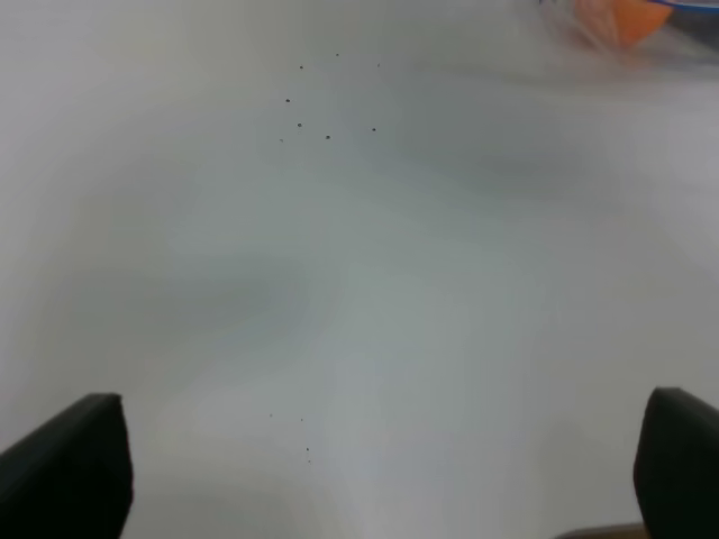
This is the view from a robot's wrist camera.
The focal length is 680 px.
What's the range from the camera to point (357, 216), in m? Somewhere near 0.400 meters.
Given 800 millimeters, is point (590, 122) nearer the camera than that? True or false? true
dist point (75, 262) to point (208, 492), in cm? Around 16.4 centimeters.
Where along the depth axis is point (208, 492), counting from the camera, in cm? I'd estimate 30.1 centimeters.
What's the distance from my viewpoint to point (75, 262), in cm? 38.9 centimeters, roughly.
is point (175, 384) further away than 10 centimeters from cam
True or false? true
